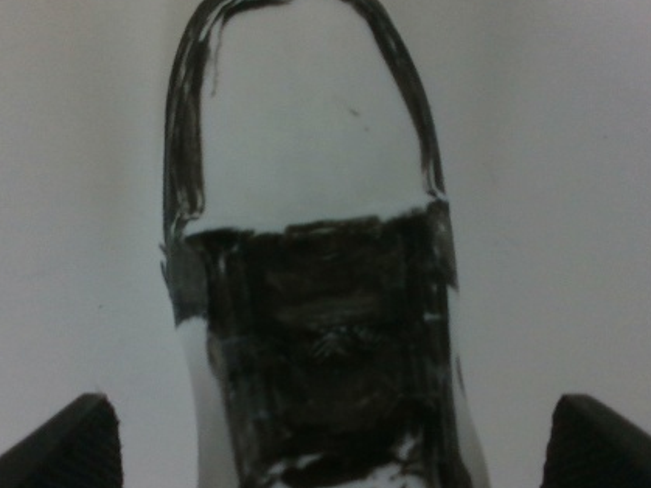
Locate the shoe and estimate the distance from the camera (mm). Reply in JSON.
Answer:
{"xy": [322, 272], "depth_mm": 105}

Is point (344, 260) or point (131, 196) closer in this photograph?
point (344, 260)

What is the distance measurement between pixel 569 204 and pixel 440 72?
0.142 ft

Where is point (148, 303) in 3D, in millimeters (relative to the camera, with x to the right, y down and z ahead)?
(-40, 14, 159)

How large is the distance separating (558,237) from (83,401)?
4.44 inches

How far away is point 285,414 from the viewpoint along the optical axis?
0.336 ft

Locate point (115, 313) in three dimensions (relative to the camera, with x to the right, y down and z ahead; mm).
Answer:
(-48, 16, 158)

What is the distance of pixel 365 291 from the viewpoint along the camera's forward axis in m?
0.105

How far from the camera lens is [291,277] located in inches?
4.10

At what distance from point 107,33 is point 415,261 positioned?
9.3 cm

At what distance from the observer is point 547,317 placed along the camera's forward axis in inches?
6.60

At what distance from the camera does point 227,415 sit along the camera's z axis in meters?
0.104

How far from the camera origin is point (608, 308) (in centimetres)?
16.9

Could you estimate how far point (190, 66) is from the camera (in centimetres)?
11.2

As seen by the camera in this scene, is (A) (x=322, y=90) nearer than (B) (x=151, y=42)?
Yes

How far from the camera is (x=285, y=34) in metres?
0.111

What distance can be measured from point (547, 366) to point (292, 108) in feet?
0.314
